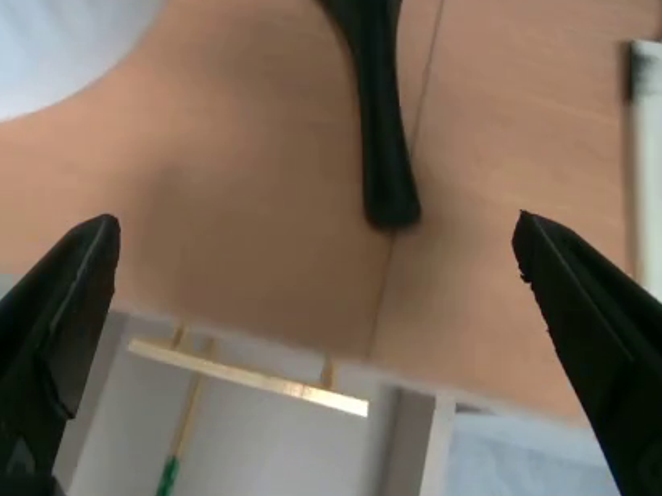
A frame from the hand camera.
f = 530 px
**Let me know the depth of the black spoon located at [372, 97].**
9.5 inches.

**Range to the surface at [216, 219]?**
9.0 inches.

**How far back from the lens is the surface at [166, 216]?**
8.9 inches.

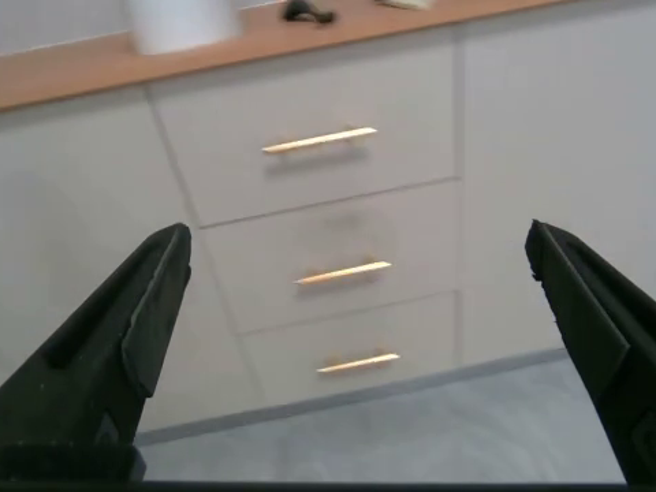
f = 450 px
**Let me know the depth of the surface at [443, 391].**
38.7 inches.

**Range to the surface at [114, 71]?**
21.1 inches.

**How far back from the lens is the surface at [414, 302]?**
32.6 inches.

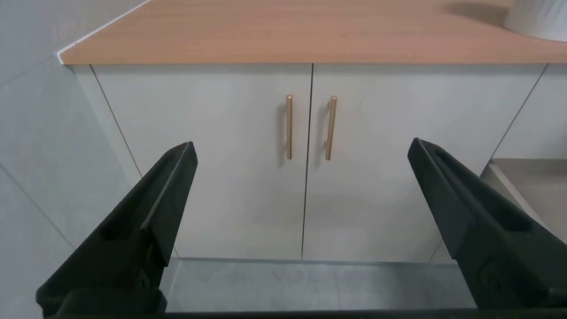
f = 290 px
**Let me know the depth of the cabinet doors located at [310, 124].**
22.9 inches.

**Range to the surface at [384, 119]?**
22.3 inches.

**How far back from the lens is the surface at [219, 43]?**
21.1 inches.

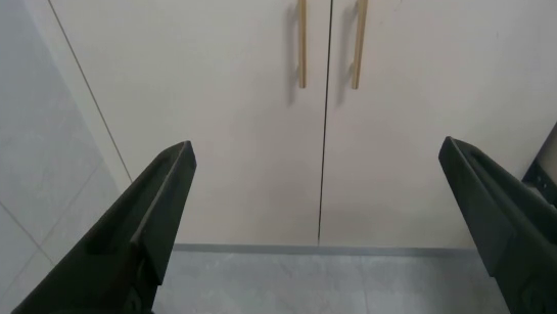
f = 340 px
**Let me know the depth of the surface at [409, 6].**
17.7 inches.

**Range to the cabinet doors located at [325, 110]?**
22.6 inches.

**How far back from the lens is the surface at [359, 268]?**
35.1 inches.

